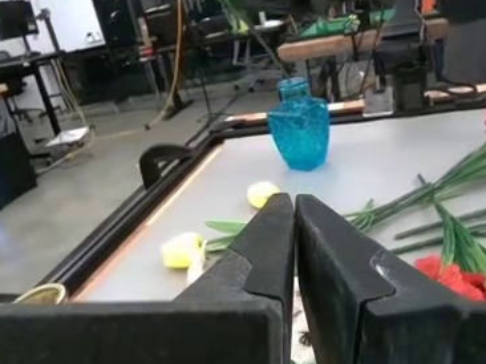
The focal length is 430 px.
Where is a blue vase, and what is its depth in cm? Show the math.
Pixel: (299, 125)
Opposite edges: (271, 129), (328, 119)
Size in pixels = √((328 − 271)² + (129 − 119)²) = 58 px
Actual size ≈ 8.3 cm
Depth = focal length × actual size ÷ size in pixels = 430 × 8.3 ÷ 58 = 61.5 cm
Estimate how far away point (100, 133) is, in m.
4.66
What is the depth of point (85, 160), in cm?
395.1
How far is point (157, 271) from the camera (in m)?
0.45
